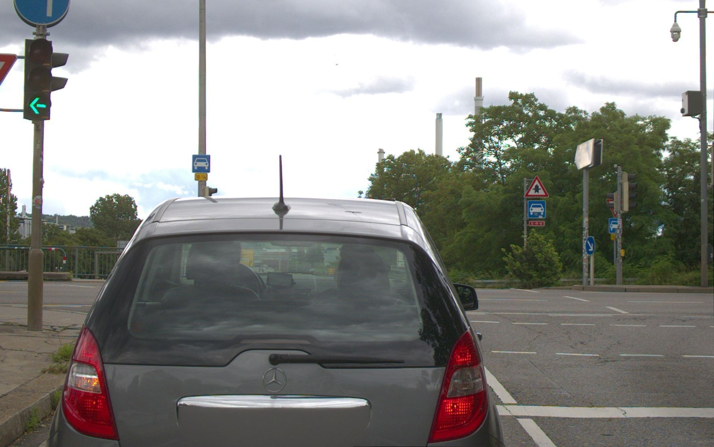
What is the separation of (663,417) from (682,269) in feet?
129

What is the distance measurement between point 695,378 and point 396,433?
833 centimetres

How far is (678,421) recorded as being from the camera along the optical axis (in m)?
9.49

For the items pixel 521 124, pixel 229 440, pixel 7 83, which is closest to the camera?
pixel 229 440

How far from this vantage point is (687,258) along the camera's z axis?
51549 mm

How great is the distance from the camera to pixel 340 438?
4419mm

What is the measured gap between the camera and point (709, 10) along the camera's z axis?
91.1 feet

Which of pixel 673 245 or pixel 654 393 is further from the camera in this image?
pixel 673 245

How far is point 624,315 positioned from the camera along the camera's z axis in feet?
65.0

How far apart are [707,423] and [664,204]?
4388cm

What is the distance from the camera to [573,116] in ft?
237

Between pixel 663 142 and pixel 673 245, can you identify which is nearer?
pixel 673 245

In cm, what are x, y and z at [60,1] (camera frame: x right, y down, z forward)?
(-318, -233, 1375)

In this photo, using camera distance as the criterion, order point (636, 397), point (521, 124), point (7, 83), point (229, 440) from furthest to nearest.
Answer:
point (521, 124)
point (7, 83)
point (636, 397)
point (229, 440)

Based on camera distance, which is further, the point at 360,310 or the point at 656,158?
the point at 656,158

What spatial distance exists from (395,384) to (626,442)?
15.1ft

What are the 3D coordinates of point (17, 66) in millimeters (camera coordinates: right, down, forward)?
(-3601, -1618, 13597)

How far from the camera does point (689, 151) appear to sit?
56038 mm

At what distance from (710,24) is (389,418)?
2563 centimetres

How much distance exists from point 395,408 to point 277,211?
0.90 meters

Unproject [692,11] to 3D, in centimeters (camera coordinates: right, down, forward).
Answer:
(739, -450, 2787)

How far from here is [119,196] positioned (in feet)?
15.1

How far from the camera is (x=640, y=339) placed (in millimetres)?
16148
